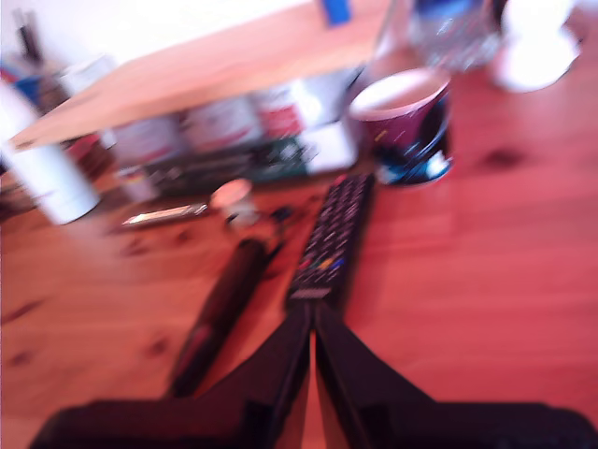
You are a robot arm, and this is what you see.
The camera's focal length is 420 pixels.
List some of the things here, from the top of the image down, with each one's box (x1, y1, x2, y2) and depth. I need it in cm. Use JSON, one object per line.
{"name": "wooden board", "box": [13, 0, 391, 149], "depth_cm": 42.4}
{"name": "clear plastic bottle", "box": [410, 0, 500, 71], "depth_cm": 56.8}
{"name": "white rounded figurine", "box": [492, 0, 579, 92], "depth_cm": 46.6}
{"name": "dark patterned mug", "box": [349, 68, 450, 184], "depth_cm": 35.6}
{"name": "white jar", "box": [251, 69, 358, 138], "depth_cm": 44.3}
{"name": "blue plastic object", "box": [14, 76, 40, 107], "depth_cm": 77.5}
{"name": "white bottle", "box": [0, 80, 100, 224], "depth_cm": 60.2}
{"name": "white jar", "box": [182, 97, 263, 152], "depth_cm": 48.4}
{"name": "white jar", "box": [112, 116, 189, 167], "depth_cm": 52.2}
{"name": "black remote control", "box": [285, 175, 375, 309], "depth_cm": 31.5}
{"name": "silver metal tool", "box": [121, 203, 208, 229], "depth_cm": 51.4}

